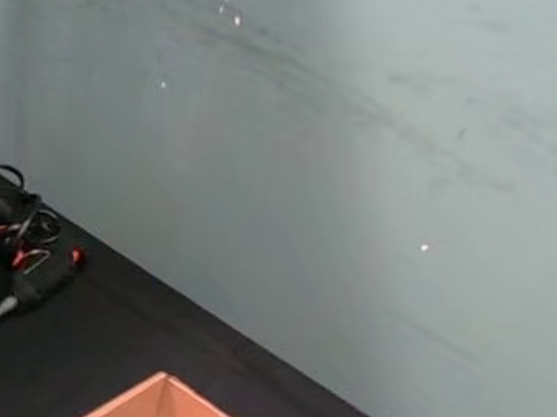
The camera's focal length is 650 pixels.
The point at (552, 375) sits 66.0 centimeters from the camera.
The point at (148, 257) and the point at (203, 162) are 18.2 centimeters apart.
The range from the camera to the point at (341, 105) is 73.9 centimeters.
